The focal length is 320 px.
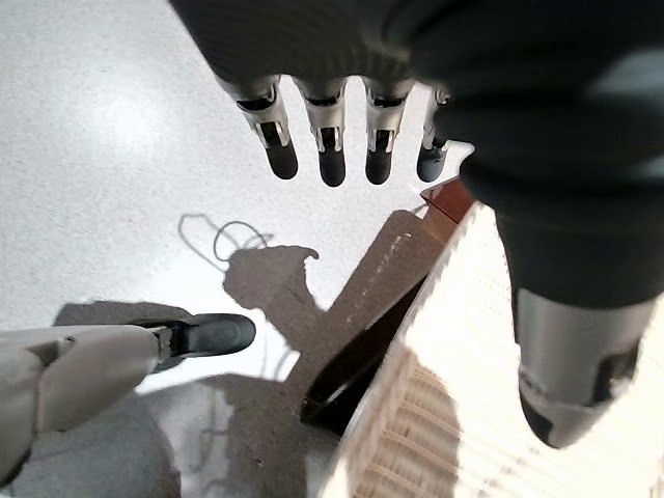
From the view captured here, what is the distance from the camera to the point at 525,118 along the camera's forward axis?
0.166 feet

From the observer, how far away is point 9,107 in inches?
18.85

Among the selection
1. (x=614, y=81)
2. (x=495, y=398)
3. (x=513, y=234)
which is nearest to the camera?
(x=614, y=81)

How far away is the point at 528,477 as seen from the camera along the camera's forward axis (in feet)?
0.867

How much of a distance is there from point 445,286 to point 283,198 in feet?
1.383

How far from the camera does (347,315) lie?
1.942 ft

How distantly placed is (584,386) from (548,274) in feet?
0.099

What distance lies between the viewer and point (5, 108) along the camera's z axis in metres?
0.477

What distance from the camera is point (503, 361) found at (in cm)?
27.7

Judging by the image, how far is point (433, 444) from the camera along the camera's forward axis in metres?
0.251

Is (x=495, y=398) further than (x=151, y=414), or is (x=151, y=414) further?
(x=151, y=414)

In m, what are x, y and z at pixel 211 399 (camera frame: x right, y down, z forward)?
(-0.201, 0.210, 0.514)

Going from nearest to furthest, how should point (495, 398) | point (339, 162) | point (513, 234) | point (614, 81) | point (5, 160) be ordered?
point (614, 81)
point (513, 234)
point (339, 162)
point (495, 398)
point (5, 160)

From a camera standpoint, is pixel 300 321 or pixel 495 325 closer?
pixel 495 325

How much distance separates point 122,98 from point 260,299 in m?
0.393

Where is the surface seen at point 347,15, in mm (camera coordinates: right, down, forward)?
(2, -47, 61)

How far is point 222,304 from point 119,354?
0.817 ft

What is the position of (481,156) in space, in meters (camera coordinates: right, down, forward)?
(0.027, -0.021, 0.061)

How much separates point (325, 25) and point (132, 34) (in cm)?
68.1

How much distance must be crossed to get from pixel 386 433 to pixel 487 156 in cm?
23.3

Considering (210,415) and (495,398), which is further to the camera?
(210,415)

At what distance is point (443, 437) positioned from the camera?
0.834 ft

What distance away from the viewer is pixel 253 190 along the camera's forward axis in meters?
0.568
